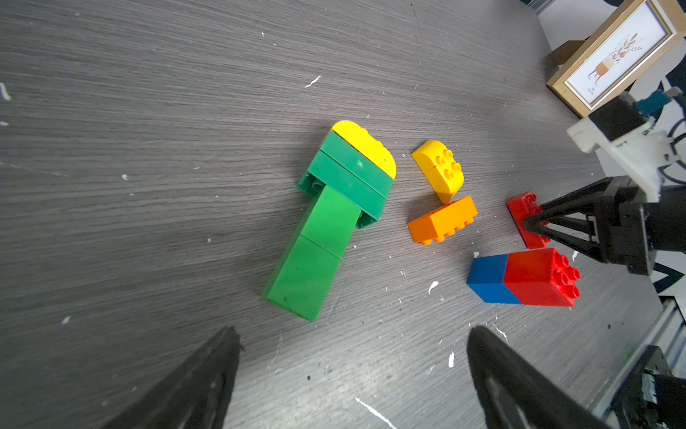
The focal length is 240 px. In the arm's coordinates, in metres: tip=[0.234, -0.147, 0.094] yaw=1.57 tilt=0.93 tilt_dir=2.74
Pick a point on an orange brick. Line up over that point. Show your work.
Orange brick: pixel (437, 225)
Spot straight below the gripper: (295, 327)
Gap right in the image ≈ 0.107 m
Gap up in the image ≈ 0.071 m
Image right, in the arm's axes = (cos(yaw), sin(yaw)) = (cos(1.57), sin(1.57)) = (0.001, 1.000)
Image up, in the arm's axes = (-sin(yaw), cos(yaw)) = (-1.000, 0.001)
Move = gap right * image right + gap up * image up = 0.107 * (0.001, 1.000) + 0.071 * (-1.000, 0.001) = (-0.071, 0.107) m
Goal = tip + move = (0.234, -0.147) + (-0.071, 0.107) = (0.163, -0.040) m
Length of the move = sqrt((-0.071)^2 + 0.107^2) = 0.128 m
Lined up already (within 0.02 m)? 0.128 >= 0.02, so no
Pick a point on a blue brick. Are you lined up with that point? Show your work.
Blue brick: pixel (487, 276)
Spot straight below the gripper: (295, 327)
Gap right in the image ≈ 0.180 m
Gap up in the image ≈ 0.036 m
Image right, in the arm's axes = (cos(yaw), sin(yaw)) = (cos(1.57), sin(1.57)) = (0.001, 1.000)
Image up, in the arm's axes = (-sin(yaw), cos(yaw)) = (-1.000, 0.001)
Move = gap right * image right + gap up * image up = 0.180 * (0.001, 1.000) + 0.036 * (-1.000, 0.001) = (-0.036, 0.180) m
Goal = tip + move = (0.234, -0.147) + (-0.036, 0.180) = (0.198, 0.033) m
Length of the move = sqrt((-0.036)^2 + 0.180^2) = 0.184 m
Lined up (within 0.02 m)? 0.184 >= 0.02, so no
